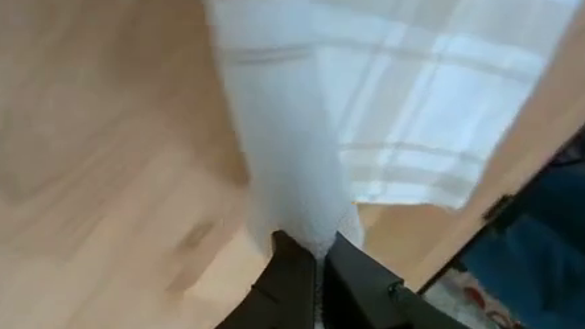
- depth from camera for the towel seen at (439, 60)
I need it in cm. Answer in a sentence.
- The towel seen at (439, 60) has a depth from the camera of 17.1 cm.
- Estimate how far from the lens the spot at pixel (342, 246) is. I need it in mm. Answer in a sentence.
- The range from the camera to the spot at pixel (342, 246) is 93 mm.
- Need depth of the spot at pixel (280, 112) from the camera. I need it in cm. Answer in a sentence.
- The spot at pixel (280, 112) lies at roughly 10.9 cm from the camera.
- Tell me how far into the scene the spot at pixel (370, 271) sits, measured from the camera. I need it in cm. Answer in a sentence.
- The estimated depth of the spot at pixel (370, 271) from the camera is 8.0 cm.
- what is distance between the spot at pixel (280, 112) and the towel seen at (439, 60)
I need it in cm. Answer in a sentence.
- Between the spot at pixel (280, 112) and the towel seen at (439, 60), the distance is 9.1 cm.
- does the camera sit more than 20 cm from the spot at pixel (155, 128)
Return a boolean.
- False
